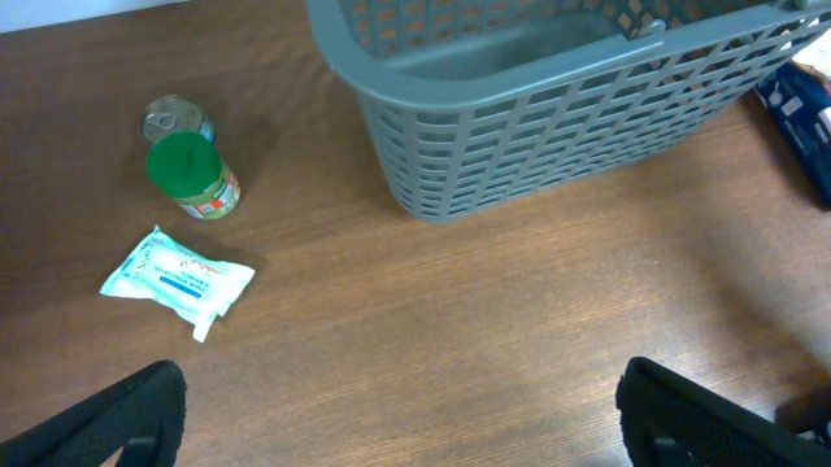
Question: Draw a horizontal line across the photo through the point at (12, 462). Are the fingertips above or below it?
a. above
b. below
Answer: a. above

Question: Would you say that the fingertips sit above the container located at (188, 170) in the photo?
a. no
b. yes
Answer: a. no

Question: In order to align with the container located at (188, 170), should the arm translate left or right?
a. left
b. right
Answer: a. left

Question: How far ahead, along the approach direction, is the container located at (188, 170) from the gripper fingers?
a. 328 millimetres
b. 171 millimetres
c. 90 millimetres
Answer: a. 328 millimetres

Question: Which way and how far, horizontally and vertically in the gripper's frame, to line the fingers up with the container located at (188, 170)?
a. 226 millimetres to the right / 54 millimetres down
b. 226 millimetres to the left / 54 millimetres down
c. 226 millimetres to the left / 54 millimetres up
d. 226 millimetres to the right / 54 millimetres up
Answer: b. 226 millimetres to the left / 54 millimetres down

